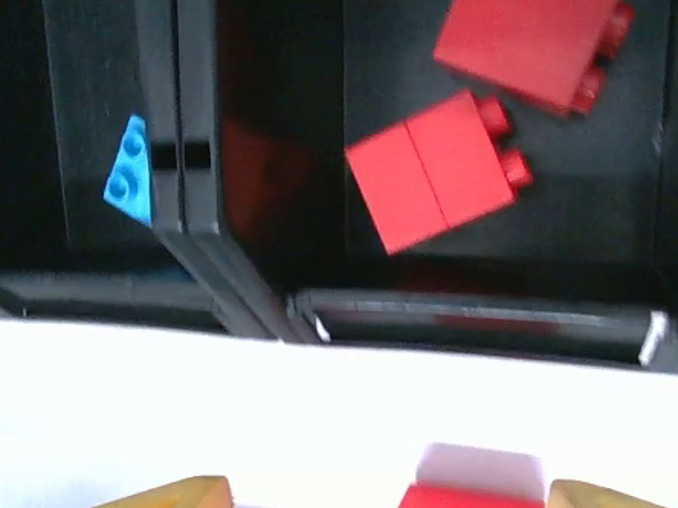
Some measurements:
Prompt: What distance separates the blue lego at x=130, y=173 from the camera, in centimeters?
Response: 21.3 centimeters

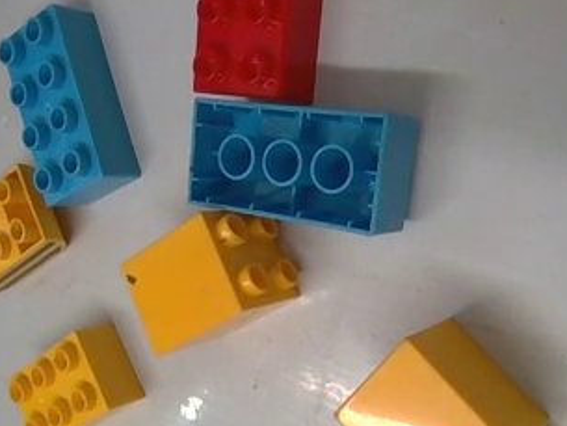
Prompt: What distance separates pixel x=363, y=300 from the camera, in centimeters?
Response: 21.8 centimeters

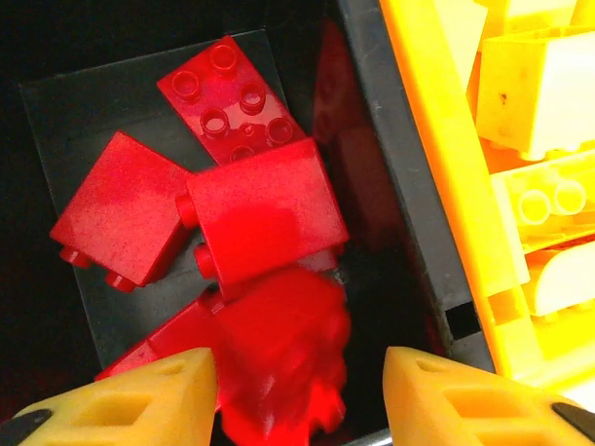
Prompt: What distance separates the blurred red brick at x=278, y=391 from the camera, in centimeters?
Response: 9.6 centimeters

